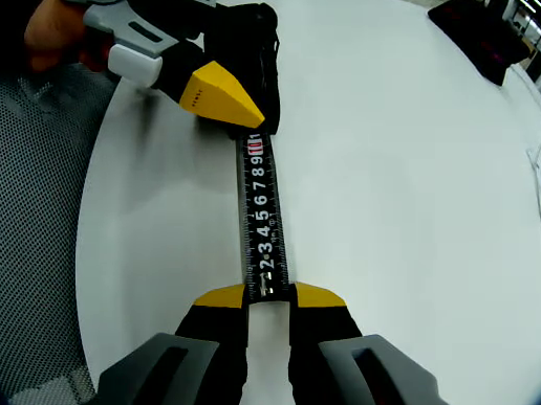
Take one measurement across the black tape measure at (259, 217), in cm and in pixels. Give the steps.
True size: about 2.2 cm
Edge pixels: (240, 219), (280, 216)
Size in the image = sqrt((280 - 240)^2 + (219 - 216)^2) = 40 px
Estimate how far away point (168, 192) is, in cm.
15.5
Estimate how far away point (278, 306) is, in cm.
12.0
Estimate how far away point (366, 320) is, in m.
0.111
